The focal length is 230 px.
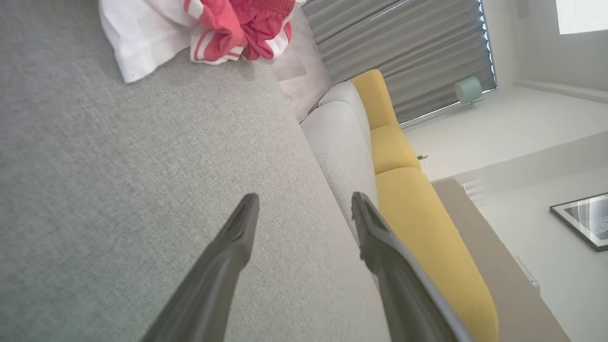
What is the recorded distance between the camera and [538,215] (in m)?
1.50

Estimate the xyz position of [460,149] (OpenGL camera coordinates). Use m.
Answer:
(1.466, 0.296, -2.142)

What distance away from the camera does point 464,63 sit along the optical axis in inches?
121.41

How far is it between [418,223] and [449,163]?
1228mm

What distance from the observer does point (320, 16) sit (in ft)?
10.37

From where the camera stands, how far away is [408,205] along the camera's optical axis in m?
1.25

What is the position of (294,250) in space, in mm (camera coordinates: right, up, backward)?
(-10, -74, -247)

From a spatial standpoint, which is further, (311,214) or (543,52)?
(543,52)

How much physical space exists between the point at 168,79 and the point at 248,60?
134mm

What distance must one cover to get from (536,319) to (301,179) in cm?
115.1

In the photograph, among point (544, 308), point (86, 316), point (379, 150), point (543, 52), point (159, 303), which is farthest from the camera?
point (543, 52)

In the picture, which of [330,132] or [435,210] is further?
[435,210]

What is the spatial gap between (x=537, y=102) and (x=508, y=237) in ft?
5.90

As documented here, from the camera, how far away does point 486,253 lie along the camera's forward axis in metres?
1.16

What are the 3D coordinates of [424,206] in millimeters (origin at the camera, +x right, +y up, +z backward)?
(626, -132, -1200)

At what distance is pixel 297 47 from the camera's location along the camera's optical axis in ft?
7.13

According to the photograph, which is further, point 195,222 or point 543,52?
point 543,52

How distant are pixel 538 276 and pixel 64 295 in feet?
5.96

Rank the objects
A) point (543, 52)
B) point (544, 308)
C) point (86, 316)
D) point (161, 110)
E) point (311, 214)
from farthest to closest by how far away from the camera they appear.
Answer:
point (543, 52), point (544, 308), point (311, 214), point (161, 110), point (86, 316)

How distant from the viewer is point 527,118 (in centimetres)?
210.4

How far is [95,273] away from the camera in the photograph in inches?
4.12

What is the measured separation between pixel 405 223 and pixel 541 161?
1.43 meters

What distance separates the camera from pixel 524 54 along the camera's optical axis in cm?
272.2
